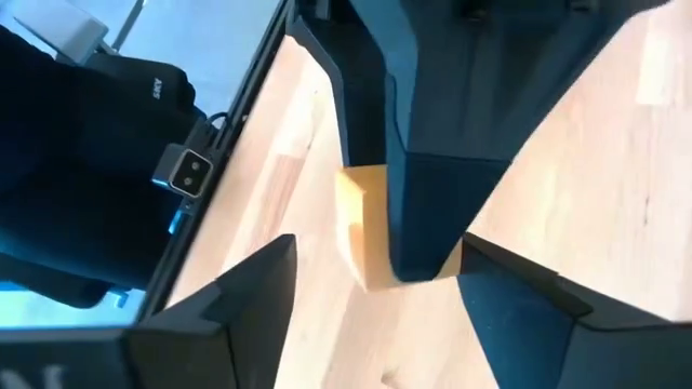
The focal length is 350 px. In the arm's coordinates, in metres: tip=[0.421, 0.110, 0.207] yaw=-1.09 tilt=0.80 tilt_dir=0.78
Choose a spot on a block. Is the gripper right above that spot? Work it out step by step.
Block: pixel (362, 220)
Spot straight below the gripper: (376, 254)
Error right in the image ≈ 0.000 m
Error up in the image ≈ 0.004 m
Image right, in the arm's axes = (cos(yaw), sin(yaw)) = (cos(-1.09), sin(-1.09)) = (0.462, -0.887)
Image up, in the arm's axes = (-sin(yaw), cos(yaw)) = (0.887, 0.462)
Move = error right × image right + error up × image up = 0.000 × (0.462, -0.887) + 0.004 × (0.887, 0.462) = (0.004, 0.002) m
Goal = tip + move = (0.421, 0.110) + (0.004, 0.002) = (0.425, 0.112) m
Distance to move = √(0.004² + 0.002²) = 0.004 m
Lined up (within 0.02 m)? 0.004 < 0.02, so yes
